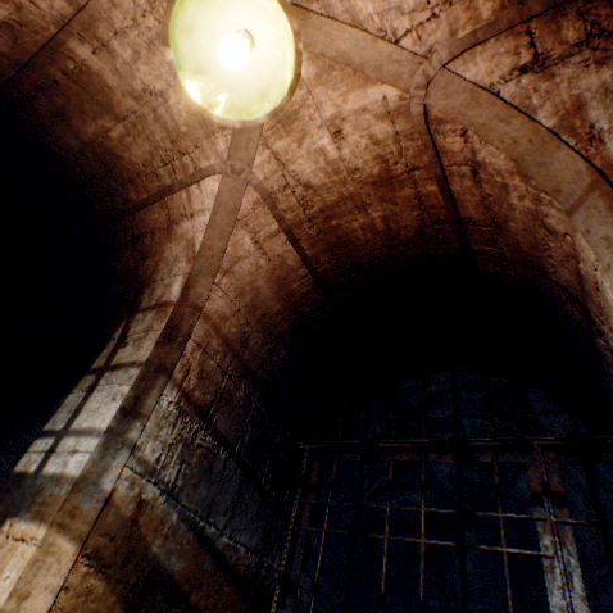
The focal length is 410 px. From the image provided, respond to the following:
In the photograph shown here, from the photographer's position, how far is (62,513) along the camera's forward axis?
1460 mm

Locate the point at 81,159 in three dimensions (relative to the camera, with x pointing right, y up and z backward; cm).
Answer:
(-139, 90, -238)

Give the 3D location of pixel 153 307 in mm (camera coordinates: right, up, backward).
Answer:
(-862, -1, -2214)

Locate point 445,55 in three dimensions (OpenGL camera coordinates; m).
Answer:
(0.51, 0.95, -1.57)

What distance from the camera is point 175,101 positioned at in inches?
79.4

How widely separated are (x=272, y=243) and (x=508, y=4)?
4.67 ft

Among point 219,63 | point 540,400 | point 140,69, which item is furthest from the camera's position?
point 540,400

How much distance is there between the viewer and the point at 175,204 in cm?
228

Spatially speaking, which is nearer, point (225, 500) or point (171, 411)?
point (171, 411)

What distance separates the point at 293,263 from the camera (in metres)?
2.44

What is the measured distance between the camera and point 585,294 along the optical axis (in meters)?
1.54

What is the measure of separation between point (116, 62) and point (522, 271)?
218cm

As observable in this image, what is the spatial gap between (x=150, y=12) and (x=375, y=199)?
1355 millimetres

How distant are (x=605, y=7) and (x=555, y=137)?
424 mm

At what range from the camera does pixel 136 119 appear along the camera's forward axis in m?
2.13

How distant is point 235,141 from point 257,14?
73cm

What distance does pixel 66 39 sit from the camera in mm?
1766

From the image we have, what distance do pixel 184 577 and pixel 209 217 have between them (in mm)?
1712

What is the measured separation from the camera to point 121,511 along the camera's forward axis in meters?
1.58

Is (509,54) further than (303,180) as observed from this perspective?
No

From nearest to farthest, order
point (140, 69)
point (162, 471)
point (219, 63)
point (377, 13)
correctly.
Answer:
point (219, 63) → point (377, 13) → point (162, 471) → point (140, 69)

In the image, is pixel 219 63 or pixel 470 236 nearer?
pixel 219 63

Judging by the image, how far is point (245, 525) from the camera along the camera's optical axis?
7.17ft
